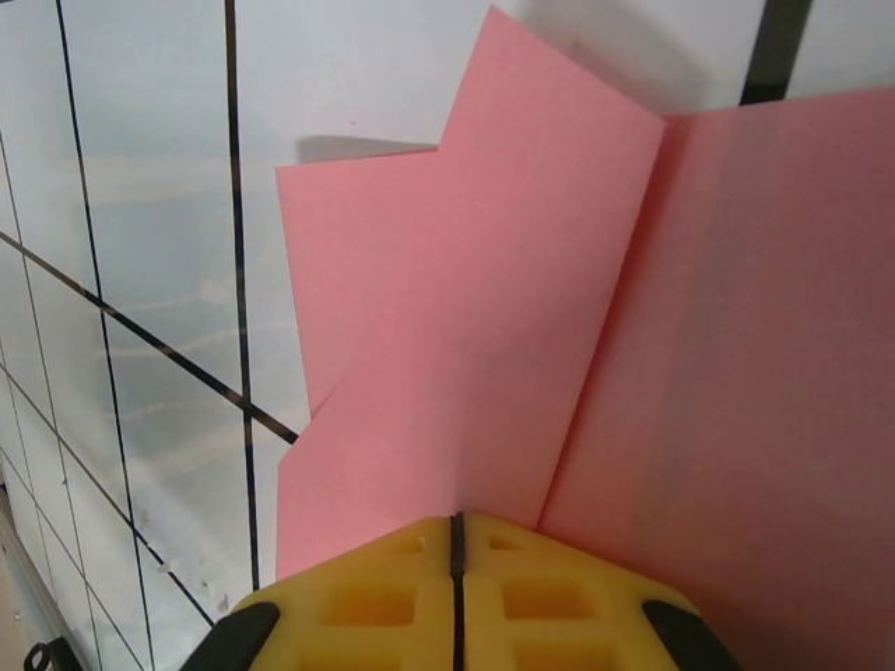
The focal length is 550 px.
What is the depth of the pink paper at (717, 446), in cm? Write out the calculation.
True span ≈ 6.0 cm
Endpoints: (717, 112), (717, 626)
Span in pixels = 626 - 112 = 514 px
Depth = focal length · true span / span in pixels = 550 · 6.0 / 514 = 6.4 cm
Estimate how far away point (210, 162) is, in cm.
12.5
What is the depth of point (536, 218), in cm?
7.1
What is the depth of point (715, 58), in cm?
5.5
